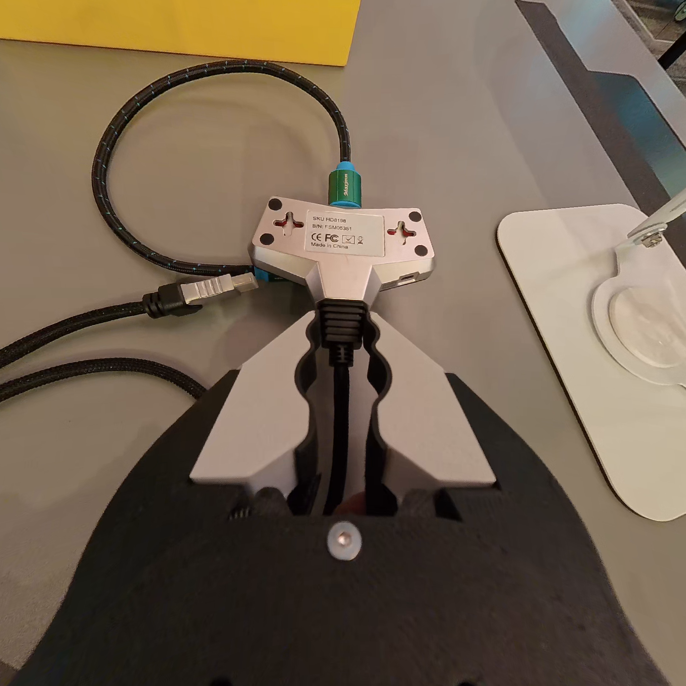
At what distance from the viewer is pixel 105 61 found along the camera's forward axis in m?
0.216

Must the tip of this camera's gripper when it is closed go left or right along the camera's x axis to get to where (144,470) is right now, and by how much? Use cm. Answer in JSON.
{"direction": "left", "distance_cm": 4.5}

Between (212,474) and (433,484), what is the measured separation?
0.049 meters

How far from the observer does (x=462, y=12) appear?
1.092ft

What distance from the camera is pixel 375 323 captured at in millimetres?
121

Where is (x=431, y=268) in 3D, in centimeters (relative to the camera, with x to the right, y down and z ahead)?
(4.8, -4.0, 15.6)

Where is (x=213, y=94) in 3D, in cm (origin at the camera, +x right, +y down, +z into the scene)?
(-10.1, -19.4, 22.5)

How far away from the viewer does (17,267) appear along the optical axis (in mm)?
158

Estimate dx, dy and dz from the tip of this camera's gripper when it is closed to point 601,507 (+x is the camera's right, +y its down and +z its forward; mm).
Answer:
(153, 113, 18)

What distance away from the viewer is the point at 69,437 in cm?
13.7

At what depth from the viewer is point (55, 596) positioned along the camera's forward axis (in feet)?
0.388

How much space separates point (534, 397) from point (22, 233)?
1.063 ft

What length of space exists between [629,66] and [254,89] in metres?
0.469

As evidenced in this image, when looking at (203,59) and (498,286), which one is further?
(203,59)

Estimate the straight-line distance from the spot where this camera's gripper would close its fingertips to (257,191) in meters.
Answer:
0.121

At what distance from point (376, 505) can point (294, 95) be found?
1.022 feet

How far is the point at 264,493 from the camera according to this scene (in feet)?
0.196

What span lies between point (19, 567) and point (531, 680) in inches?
7.29

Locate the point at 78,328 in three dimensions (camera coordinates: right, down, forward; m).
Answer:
(-0.134, -0.007, 0.145)

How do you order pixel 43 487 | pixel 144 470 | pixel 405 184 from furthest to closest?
pixel 405 184, pixel 43 487, pixel 144 470

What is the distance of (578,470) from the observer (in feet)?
0.578

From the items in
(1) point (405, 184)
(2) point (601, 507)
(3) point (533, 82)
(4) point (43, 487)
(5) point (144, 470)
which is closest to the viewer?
(5) point (144, 470)

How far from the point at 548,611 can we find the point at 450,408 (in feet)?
0.144

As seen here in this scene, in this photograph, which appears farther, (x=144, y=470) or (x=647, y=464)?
(x=647, y=464)

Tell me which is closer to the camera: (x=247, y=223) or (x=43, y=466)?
(x=43, y=466)

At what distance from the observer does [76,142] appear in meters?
0.190

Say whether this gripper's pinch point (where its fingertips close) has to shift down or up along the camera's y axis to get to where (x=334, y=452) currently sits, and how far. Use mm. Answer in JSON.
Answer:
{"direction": "down", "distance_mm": 69}
